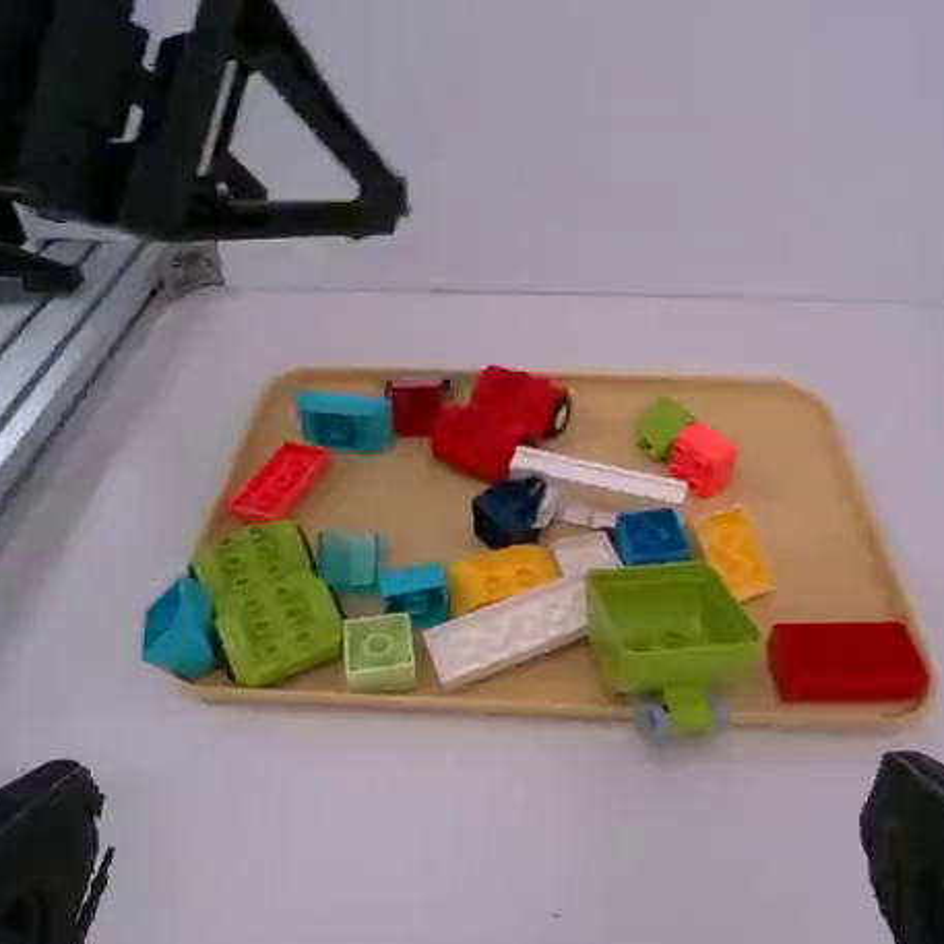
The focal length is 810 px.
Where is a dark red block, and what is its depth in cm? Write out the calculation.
Pixel: (845, 659)
Endpoints: (767, 662), (924, 662)
Span in pixels = 924 - 767 = 157 px
Actual span ~ 7.1 cm
Distance from the camera = focal length * actual span / span in pixels = 810 * 7.1 / 157 = 36.6 cm
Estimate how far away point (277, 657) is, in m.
0.380
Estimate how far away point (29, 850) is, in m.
0.083
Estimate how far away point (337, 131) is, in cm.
22.4
